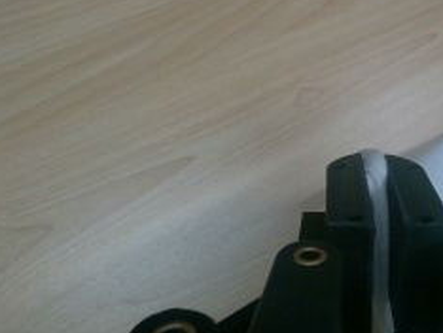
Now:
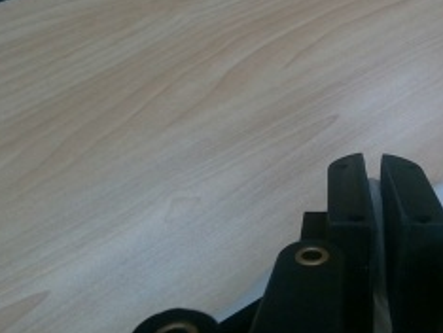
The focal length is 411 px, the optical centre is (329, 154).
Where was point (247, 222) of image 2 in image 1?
[368, 110]
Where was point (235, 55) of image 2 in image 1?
out of view
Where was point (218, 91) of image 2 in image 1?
[329, 6]
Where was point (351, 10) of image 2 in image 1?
out of view
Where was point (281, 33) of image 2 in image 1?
out of view
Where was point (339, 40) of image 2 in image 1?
out of view
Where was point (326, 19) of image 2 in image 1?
out of view
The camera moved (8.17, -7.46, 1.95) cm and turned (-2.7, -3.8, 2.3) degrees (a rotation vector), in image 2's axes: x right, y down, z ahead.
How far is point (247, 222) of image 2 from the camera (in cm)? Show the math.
Match in image 1: (368, 110)
Lens distortion: small
Corrected for the turn = (368, 110) rotated by (2.7, 3.8, -2.3) degrees = (394, 88)
Parallax in x = 394 − 247 = 147 px
Pixels from centre = 394 − 329 = 65 px
Depth = (focal length × move right − pixels from centre × move ahead) ÷ parallax = (411 × 8.17 − 65 × 1.95) ÷ 147 = (3357.87 − 126.75) ÷ 147 = 3231.12 ÷ 147 = 22.0 cm
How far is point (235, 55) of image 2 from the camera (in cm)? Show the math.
Match in image 1: out of view, so can't triangulate
Depth ≈ 26.2 cm
